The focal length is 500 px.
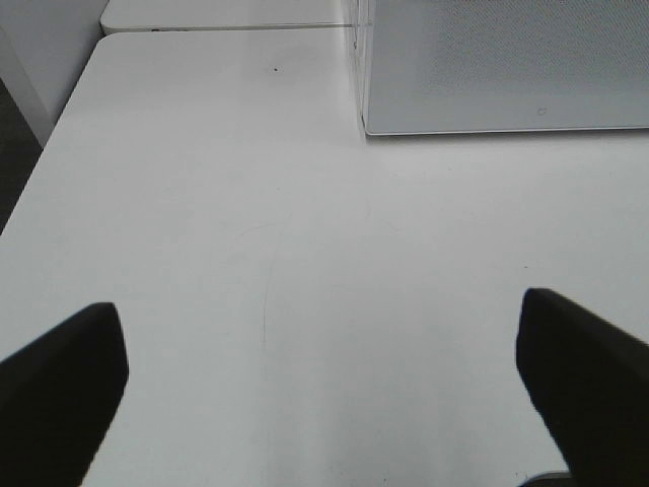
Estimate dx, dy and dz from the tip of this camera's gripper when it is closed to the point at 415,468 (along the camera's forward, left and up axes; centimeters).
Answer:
(21.1, -6.1, -13.1)

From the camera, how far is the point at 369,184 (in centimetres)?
50.6

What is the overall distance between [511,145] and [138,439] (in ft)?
1.458

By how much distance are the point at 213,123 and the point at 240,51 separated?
15.4 cm

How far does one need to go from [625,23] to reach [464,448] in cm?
37.9

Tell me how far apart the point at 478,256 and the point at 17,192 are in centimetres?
50.2

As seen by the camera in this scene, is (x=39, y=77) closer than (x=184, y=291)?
No

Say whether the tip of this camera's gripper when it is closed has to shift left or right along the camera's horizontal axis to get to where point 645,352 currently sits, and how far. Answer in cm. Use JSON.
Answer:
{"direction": "right", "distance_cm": 5.6}

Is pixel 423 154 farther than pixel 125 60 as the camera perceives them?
No

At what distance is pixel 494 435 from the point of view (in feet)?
1.130

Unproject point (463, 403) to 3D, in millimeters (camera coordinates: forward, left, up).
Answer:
(359, -101, -130)

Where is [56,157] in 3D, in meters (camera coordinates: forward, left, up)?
(0.545, 0.287, 0.069)

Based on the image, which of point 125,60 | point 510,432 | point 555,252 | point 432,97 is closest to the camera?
point 510,432

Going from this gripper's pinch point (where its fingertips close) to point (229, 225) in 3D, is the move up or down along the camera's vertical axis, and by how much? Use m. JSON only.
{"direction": "up", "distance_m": 0.028}

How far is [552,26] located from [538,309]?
0.411 meters

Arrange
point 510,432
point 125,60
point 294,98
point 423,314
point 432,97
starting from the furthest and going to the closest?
point 125,60, point 294,98, point 432,97, point 423,314, point 510,432

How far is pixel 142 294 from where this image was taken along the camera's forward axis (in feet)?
1.399

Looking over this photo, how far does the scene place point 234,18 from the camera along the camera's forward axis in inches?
28.94

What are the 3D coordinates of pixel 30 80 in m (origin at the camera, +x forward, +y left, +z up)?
(0.553, 0.319, 0.154)

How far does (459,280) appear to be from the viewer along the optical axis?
0.427m

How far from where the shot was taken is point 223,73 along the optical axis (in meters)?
0.644

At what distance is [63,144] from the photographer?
56.0cm

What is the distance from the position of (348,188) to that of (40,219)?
0.300 meters

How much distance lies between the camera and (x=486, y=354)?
15.08 inches

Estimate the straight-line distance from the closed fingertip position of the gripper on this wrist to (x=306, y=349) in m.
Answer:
0.277

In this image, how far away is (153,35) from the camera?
712 mm

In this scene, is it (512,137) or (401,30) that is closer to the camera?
(401,30)
